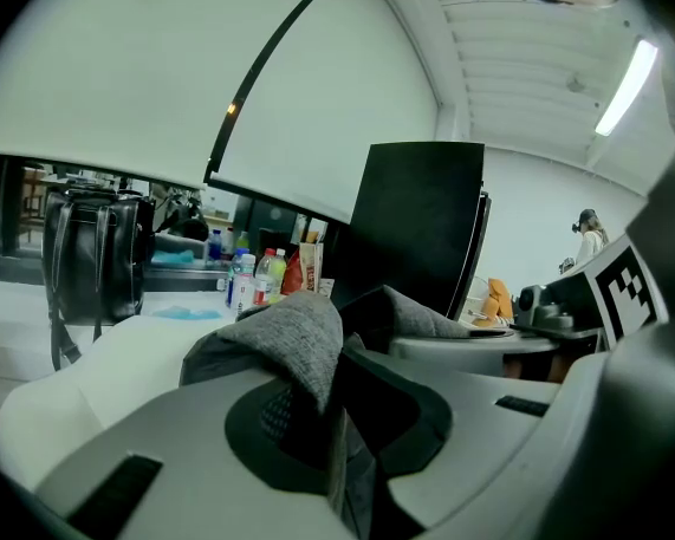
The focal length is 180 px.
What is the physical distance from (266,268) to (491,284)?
95.45 inches

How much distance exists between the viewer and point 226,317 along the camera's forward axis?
476 millimetres

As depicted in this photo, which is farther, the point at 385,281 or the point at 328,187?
the point at 328,187

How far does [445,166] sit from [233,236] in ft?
3.24

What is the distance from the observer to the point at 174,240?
0.76 meters

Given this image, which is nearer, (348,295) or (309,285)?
(348,295)

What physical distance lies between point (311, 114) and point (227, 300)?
761mm

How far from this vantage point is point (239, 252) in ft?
1.69

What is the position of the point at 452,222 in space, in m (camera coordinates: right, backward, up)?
(0.278, -0.379, 0.112)

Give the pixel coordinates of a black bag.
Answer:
(92, 257)

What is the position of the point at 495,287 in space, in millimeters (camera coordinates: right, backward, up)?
(1908, -1742, -237)

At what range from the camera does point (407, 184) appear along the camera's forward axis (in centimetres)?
44.3

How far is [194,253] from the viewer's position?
83.2 cm

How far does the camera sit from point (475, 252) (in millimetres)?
616

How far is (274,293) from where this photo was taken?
65.9 cm

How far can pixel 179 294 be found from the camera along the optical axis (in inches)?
18.97

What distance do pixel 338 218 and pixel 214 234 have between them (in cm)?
62.3

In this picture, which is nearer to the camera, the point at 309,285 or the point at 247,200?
the point at 309,285
